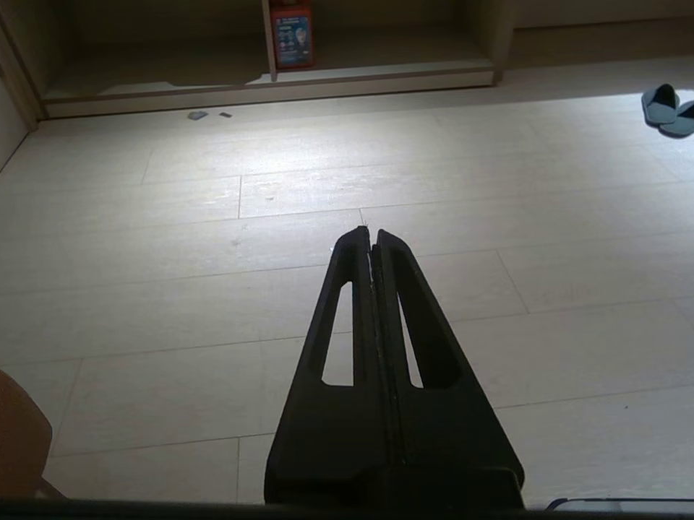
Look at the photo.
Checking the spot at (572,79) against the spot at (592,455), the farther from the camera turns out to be the spot at (572,79).
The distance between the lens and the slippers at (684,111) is 1.53 m.
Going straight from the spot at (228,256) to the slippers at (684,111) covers 1.50 m.
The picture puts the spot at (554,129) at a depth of 1.51 m.
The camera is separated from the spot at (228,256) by 1.10 m.
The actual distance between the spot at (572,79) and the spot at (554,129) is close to 0.39 m.
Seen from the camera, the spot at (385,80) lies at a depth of 1.66 m.
